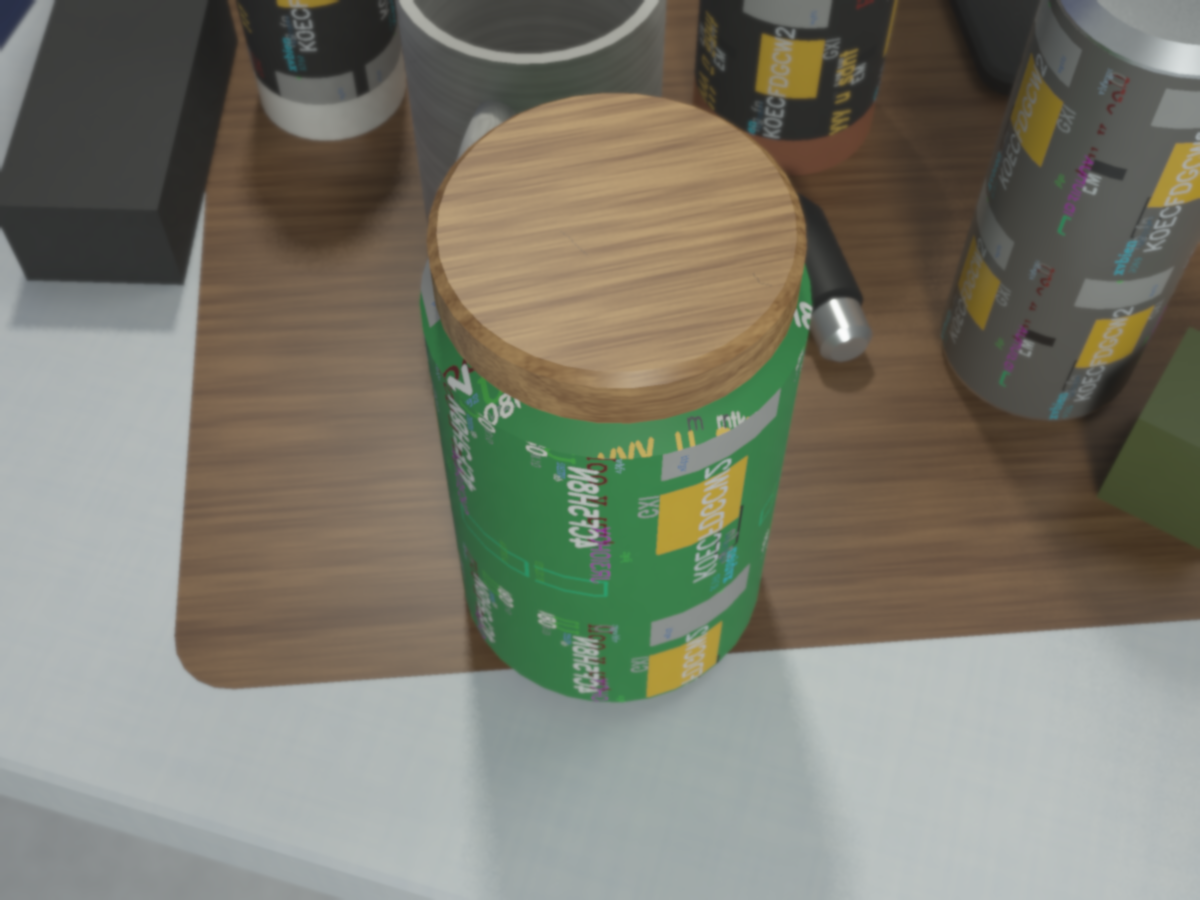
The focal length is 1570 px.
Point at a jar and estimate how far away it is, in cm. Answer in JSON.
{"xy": [614, 384], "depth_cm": 26.6}
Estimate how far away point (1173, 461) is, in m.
0.38
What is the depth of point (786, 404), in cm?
30.0
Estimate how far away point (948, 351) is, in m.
0.43
